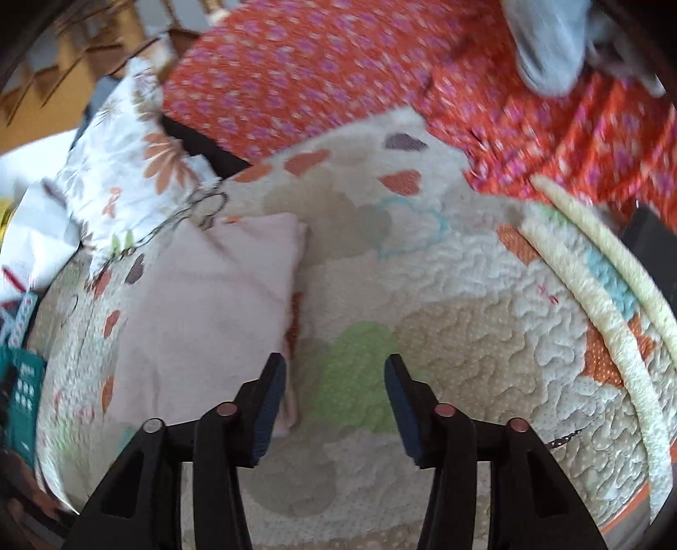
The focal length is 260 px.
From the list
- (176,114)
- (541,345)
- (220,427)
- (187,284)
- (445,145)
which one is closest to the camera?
(220,427)

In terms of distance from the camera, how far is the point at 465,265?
0.218 metres

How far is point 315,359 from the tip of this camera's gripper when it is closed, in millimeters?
81

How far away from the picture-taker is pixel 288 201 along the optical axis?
1.144 ft

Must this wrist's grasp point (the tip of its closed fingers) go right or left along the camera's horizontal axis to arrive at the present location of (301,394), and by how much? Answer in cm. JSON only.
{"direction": "left", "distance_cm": 2.6}

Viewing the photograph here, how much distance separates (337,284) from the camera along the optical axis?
0.248 m

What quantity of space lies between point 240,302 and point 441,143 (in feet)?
1.243

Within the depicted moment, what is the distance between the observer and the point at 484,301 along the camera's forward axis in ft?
0.630

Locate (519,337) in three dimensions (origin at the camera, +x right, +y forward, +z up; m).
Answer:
(0.144, 0.163, -0.036)

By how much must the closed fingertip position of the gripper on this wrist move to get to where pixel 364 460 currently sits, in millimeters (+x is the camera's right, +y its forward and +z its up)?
(19, 18, -77)

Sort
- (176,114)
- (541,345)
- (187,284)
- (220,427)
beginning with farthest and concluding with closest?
(176,114), (187,284), (541,345), (220,427)

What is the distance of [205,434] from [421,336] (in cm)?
17.0

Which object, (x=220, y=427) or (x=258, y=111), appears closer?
(x=220, y=427)

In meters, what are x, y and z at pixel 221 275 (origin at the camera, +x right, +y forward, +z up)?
(-0.113, 0.243, 0.015)

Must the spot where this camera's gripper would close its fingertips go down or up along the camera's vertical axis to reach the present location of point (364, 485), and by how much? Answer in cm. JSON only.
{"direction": "down", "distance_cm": 9.2}

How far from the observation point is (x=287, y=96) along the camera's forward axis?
1.363ft

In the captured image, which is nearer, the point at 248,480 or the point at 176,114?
the point at 248,480

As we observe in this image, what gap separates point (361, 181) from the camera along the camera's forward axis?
331 millimetres

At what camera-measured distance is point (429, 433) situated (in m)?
0.066

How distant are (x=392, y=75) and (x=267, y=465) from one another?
25.72 inches

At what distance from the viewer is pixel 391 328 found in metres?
0.205

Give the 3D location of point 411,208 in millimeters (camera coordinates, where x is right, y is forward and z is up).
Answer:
(89, 281, 95)

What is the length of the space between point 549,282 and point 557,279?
11mm

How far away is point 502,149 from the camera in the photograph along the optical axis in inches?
10.60

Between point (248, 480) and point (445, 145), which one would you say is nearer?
point (248, 480)

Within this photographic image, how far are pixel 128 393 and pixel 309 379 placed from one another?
0.182 metres

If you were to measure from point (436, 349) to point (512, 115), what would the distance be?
381 mm
